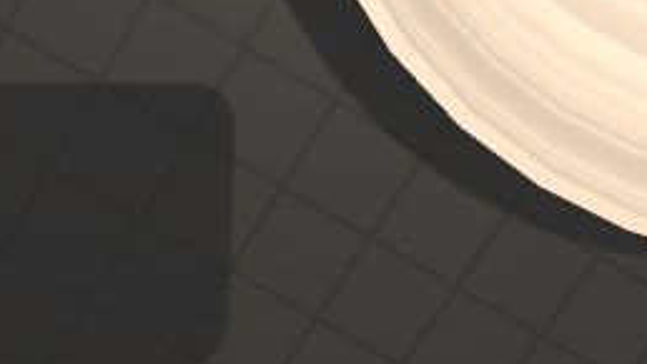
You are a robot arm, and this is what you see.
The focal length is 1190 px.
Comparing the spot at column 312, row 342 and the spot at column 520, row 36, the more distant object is the spot at column 312, row 342.
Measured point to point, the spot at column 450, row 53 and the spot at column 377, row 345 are 9 centimeters apart.
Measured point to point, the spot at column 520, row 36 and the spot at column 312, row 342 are 9 centimeters apart.
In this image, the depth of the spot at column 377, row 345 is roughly 26 centimeters.
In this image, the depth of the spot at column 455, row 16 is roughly 20 centimeters.
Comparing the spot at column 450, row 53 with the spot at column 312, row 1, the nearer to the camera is the spot at column 450, row 53.
